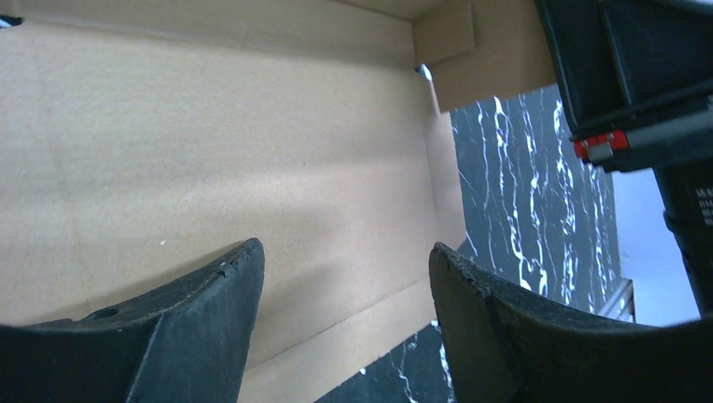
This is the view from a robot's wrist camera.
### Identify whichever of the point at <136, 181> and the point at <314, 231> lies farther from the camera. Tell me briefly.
The point at <314, 231>, by depth.

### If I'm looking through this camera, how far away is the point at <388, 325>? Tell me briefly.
About 205 millimeters from the camera.

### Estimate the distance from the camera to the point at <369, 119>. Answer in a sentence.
The camera is 201 millimeters from the point at <369, 119>.

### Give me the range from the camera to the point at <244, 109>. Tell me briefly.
Depth: 151 millimeters.

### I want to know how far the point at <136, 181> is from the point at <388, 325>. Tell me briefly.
Approximately 147 millimeters.

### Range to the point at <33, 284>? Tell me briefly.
Depth: 103 millimeters.

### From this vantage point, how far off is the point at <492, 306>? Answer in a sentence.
It's about 85 millimeters away.

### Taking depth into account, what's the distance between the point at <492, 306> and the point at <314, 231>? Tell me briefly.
Straight line: 102 millimeters.

